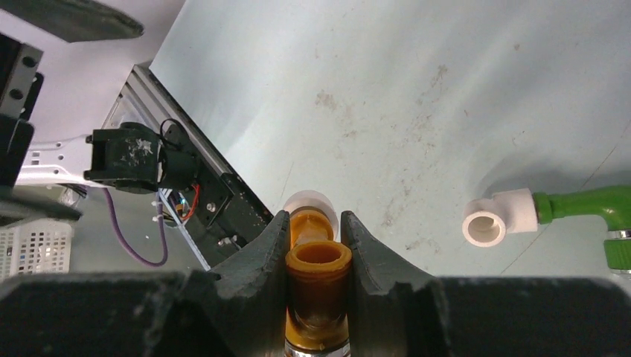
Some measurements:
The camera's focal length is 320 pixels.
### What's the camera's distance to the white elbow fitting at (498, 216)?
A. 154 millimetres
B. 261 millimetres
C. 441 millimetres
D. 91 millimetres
B

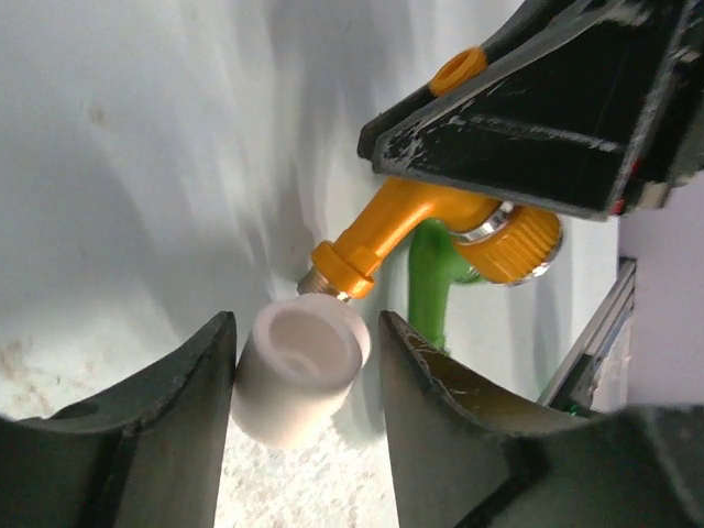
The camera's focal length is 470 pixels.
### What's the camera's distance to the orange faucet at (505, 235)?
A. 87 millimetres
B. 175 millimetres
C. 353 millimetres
B

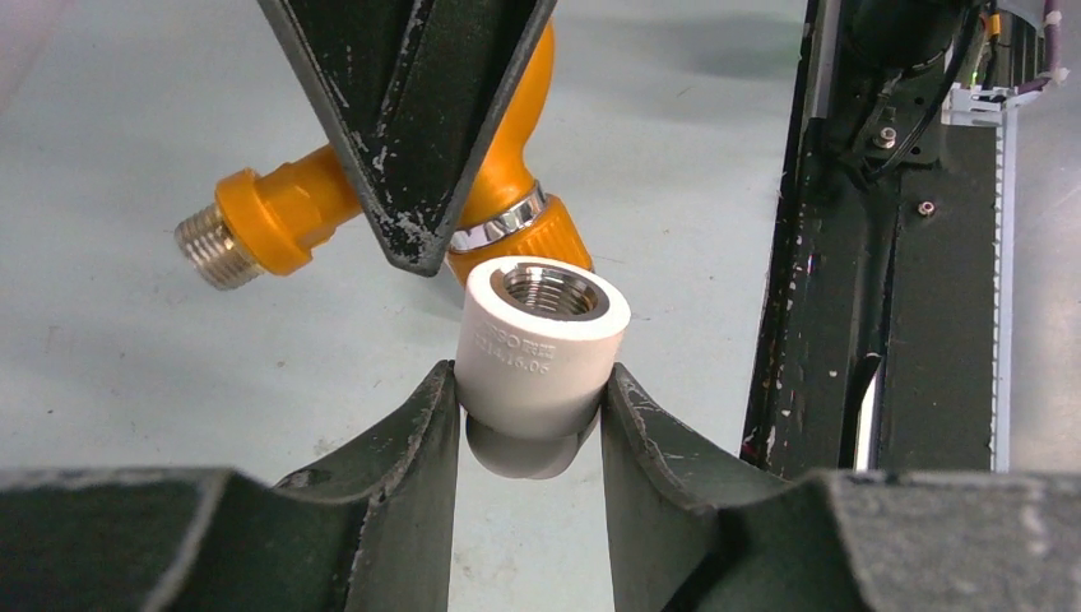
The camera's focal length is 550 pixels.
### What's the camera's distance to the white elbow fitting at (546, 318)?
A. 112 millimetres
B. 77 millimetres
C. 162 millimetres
A

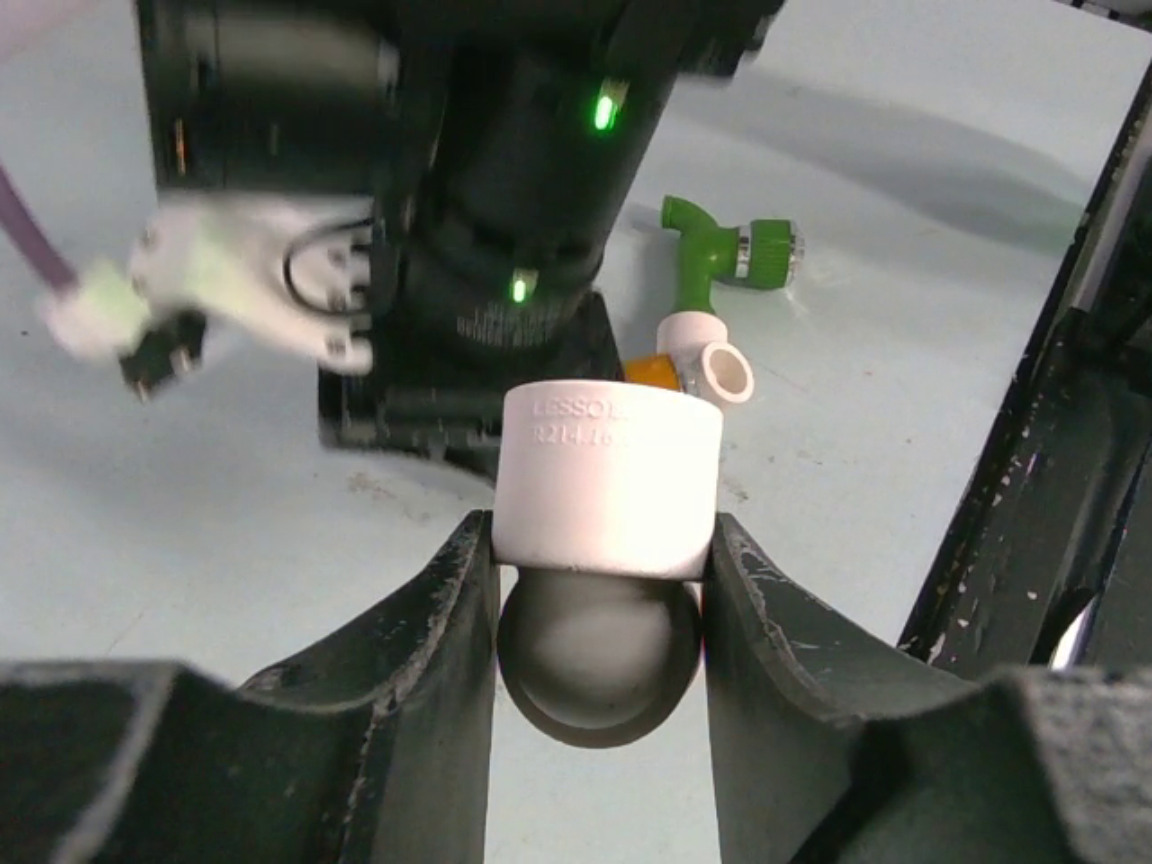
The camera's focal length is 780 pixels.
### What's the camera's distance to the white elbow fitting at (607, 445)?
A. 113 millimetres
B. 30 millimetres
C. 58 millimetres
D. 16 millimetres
A

